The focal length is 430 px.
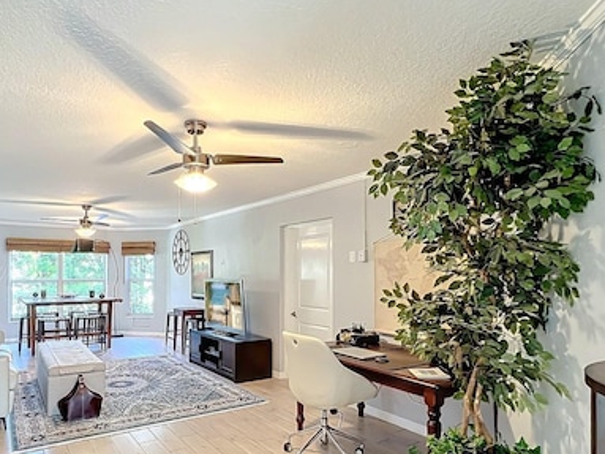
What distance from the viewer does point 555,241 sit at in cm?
211

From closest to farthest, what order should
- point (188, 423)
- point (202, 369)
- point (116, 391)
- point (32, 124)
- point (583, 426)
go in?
point (583, 426) < point (32, 124) < point (188, 423) < point (116, 391) < point (202, 369)

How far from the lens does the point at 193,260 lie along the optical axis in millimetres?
7722

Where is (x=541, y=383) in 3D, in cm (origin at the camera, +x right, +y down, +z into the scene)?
(118, 79, 216)

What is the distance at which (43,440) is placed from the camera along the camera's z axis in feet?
10.3

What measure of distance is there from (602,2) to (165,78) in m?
1.90

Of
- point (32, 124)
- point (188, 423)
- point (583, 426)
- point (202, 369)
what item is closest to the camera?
point (583, 426)

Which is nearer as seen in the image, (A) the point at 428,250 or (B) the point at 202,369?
(A) the point at 428,250

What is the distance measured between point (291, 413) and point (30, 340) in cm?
541

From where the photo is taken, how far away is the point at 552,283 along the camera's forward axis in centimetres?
191

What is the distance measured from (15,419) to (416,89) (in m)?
4.27

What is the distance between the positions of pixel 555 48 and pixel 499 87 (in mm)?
434

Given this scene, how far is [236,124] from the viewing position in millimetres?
2990

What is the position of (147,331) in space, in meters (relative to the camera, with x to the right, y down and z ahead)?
(-3.46, 2.33, 8.99)

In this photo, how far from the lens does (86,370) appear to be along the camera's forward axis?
376cm

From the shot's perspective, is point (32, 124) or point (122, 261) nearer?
point (32, 124)

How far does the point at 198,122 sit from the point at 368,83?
3.69ft

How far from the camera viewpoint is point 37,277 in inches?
323

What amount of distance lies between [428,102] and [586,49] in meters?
0.85

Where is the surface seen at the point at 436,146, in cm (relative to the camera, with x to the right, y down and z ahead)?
(61, -36, 209)

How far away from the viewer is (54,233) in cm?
840

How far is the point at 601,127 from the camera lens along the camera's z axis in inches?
75.1

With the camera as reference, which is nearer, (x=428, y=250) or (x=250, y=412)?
(x=428, y=250)
